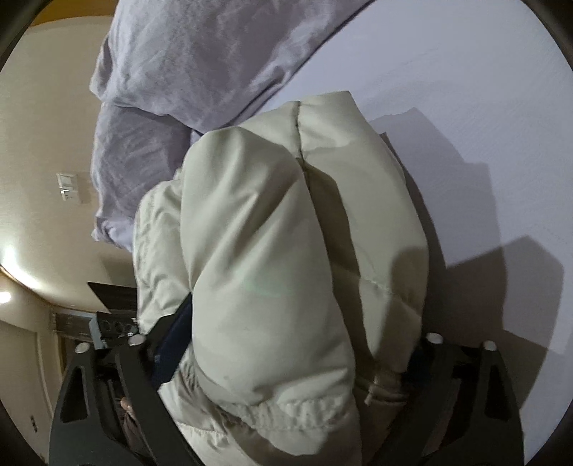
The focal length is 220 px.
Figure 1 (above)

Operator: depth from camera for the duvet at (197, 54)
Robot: 194 millimeters
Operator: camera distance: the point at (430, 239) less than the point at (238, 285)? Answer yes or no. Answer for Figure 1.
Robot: no
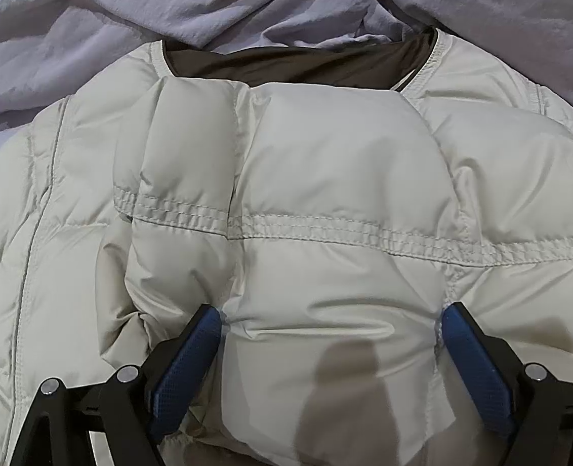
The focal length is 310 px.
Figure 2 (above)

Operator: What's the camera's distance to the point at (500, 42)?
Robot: 147 millimeters
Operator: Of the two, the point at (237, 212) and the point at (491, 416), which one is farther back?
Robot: the point at (237, 212)
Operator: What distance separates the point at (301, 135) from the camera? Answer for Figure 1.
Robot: 87 millimeters
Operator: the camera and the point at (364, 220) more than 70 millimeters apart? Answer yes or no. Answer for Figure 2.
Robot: yes
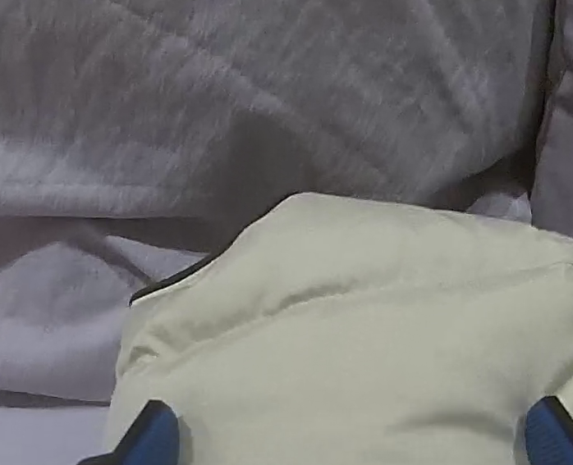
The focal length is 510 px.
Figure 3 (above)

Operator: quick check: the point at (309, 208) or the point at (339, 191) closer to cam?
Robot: the point at (309, 208)
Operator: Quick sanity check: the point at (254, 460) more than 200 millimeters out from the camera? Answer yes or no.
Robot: no
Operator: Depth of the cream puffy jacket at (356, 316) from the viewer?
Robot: 125 millimeters
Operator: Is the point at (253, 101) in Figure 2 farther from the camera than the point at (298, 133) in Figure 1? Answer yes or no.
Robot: yes
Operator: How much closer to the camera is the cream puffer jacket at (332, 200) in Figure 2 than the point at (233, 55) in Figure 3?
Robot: 79 millimeters
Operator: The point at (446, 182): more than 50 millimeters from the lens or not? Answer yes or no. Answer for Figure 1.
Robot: yes
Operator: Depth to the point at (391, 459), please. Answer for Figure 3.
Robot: 101 millimeters
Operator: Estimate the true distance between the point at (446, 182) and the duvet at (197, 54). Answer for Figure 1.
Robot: 303 millimeters
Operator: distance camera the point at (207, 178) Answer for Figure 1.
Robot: 71 millimeters
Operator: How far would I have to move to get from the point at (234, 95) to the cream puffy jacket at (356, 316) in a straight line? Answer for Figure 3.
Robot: 107 millimeters
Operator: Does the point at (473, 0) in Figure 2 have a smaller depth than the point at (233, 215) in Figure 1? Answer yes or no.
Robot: no
